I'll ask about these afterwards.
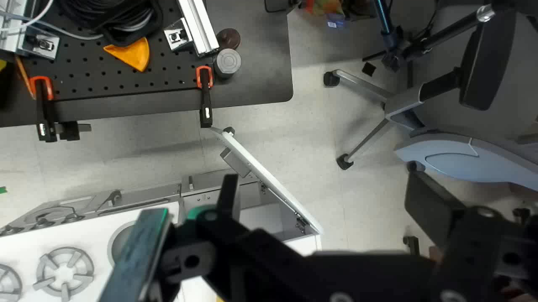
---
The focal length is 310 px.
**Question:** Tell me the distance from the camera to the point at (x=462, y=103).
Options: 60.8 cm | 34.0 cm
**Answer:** 60.8 cm

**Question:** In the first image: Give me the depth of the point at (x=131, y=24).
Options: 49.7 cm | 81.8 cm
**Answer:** 49.7 cm

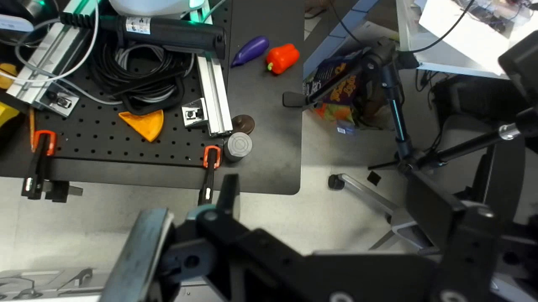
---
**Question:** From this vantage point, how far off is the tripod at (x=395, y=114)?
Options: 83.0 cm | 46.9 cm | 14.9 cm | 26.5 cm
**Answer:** 46.9 cm

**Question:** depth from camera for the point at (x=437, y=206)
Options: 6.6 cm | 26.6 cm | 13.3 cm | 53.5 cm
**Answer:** 13.3 cm

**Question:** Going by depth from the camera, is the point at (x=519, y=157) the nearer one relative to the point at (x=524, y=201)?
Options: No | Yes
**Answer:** Yes

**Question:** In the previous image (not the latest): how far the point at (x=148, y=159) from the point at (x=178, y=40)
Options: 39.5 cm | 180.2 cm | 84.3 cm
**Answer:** 84.3 cm

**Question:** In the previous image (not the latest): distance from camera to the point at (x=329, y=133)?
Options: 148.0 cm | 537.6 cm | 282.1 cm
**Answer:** 148.0 cm

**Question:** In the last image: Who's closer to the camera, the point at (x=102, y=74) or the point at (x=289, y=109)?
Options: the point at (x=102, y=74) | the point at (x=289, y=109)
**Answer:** the point at (x=102, y=74)

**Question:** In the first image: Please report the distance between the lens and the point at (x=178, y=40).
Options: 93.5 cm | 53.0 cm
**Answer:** 53.0 cm

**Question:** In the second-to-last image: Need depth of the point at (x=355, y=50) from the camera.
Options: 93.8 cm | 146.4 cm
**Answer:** 146.4 cm

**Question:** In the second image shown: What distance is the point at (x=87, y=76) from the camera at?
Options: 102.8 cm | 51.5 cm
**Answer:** 51.5 cm

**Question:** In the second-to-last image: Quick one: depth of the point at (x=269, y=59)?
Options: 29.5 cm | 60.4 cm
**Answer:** 60.4 cm

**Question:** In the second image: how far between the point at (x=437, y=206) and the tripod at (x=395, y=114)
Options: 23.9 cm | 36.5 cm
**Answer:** 36.5 cm

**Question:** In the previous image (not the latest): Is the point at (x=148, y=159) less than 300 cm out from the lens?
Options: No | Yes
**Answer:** Yes

